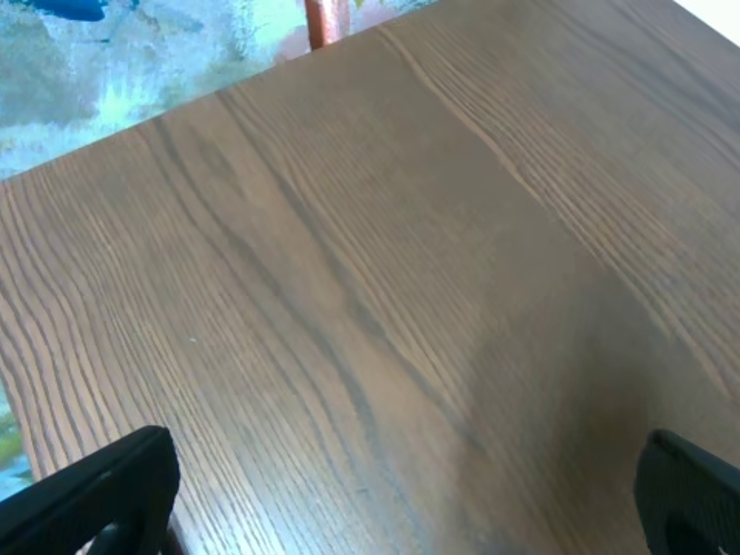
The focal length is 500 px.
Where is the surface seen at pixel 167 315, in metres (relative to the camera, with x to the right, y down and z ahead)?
(-0.163, 0.031, 0.417)

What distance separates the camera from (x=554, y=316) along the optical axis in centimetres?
40.2

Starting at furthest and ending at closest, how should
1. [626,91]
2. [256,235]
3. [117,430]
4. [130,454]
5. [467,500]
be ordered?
[626,91], [256,235], [117,430], [467,500], [130,454]

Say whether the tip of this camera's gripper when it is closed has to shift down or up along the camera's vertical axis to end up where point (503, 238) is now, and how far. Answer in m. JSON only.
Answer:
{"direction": "up", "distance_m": 0.069}

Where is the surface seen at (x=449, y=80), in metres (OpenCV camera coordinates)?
(0.086, -0.211, 0.533)

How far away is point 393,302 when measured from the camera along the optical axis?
0.41m

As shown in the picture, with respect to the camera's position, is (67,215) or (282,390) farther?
(67,215)

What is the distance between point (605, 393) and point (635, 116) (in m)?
0.30

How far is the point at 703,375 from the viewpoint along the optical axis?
0.37m

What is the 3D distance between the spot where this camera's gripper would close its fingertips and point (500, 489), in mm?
287

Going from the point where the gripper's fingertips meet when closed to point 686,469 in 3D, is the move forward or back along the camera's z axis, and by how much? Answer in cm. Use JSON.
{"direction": "back", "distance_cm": 1.9}

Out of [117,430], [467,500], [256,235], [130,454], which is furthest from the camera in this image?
[256,235]

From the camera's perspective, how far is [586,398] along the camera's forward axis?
370 mm

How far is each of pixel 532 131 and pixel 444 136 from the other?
90 mm

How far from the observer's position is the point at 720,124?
494mm

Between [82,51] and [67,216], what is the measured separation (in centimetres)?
15.3

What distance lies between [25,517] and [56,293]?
1.397 ft

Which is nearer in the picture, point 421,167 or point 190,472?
point 190,472

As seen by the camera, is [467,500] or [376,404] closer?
[467,500]

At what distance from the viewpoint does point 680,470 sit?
0.08 metres

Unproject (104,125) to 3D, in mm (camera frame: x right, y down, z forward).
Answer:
(-276, -158, 537)

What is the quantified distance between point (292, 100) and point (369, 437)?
34.9 cm

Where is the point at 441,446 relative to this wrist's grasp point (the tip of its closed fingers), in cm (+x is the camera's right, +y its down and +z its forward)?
(4.7, 8.8, 26.4)

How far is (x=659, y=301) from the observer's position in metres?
0.40

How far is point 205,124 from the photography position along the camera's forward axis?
0.51 meters

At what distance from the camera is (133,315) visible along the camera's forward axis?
0.42 metres

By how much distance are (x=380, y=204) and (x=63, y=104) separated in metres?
0.32
